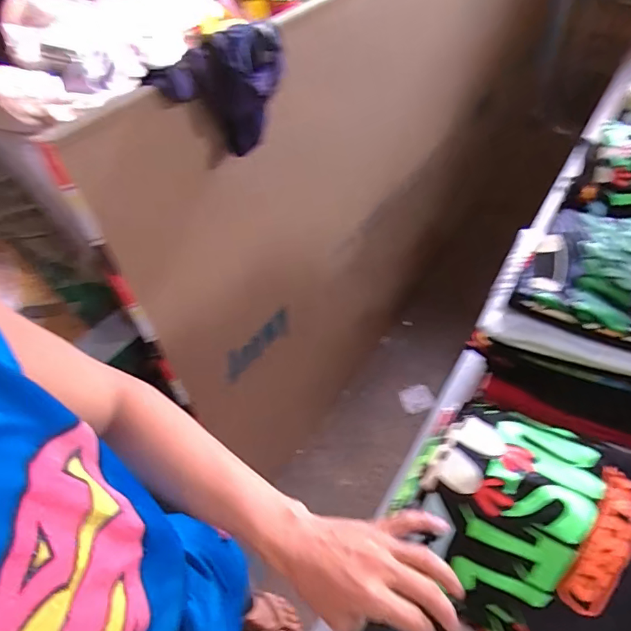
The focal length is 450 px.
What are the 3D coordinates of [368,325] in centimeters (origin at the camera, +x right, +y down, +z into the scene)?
(20.6, 3.8, 176.0)

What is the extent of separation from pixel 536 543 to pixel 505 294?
0.978 ft

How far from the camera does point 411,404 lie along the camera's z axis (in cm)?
157.5

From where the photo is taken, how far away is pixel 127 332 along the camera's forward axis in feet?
2.39

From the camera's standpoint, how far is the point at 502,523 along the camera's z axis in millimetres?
400

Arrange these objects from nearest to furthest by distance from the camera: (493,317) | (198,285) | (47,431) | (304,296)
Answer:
(47,431)
(493,317)
(198,285)
(304,296)

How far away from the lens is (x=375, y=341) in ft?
5.93

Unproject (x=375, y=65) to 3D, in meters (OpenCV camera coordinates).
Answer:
(0.149, -0.615, 1.118)

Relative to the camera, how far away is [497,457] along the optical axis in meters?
0.42

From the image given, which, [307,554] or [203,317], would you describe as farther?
[203,317]

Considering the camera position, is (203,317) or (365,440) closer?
(203,317)

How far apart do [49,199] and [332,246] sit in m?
0.64

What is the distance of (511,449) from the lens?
0.43 metres

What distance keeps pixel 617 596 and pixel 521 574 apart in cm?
7.0

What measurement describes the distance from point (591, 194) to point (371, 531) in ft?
1.86

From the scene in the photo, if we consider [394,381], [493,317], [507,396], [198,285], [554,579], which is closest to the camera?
[554,579]

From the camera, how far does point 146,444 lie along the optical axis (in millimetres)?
393

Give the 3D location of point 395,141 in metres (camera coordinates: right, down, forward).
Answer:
(0.259, -0.560, 1.459)

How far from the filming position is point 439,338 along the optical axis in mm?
1746

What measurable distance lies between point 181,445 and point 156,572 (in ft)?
0.33

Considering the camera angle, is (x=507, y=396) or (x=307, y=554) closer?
(x=307, y=554)

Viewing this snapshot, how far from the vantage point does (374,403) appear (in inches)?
62.98

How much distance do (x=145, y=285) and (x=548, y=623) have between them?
0.73m
